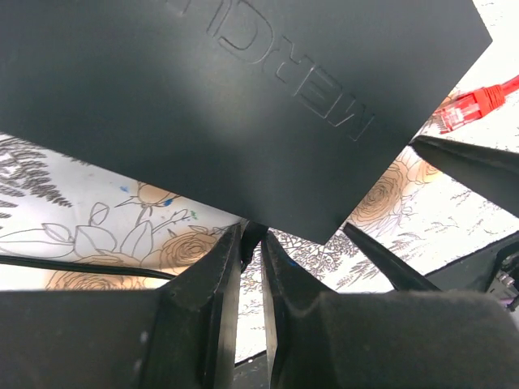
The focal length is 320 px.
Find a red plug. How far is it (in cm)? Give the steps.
Location: (470, 106)
Endpoints: (473, 90), (485, 115)
Apparent size = √((485 − 473)² + (115 − 90)²) = 28 px
Real size ≈ 1.4 cm
Depth = focal length × real size ÷ apparent size = 320 × 1.4 ÷ 28 = 16.0 cm
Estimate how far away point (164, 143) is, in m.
0.087
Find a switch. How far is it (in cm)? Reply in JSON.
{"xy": [203, 106], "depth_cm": 8.5}
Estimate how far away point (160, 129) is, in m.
0.084
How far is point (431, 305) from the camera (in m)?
0.033
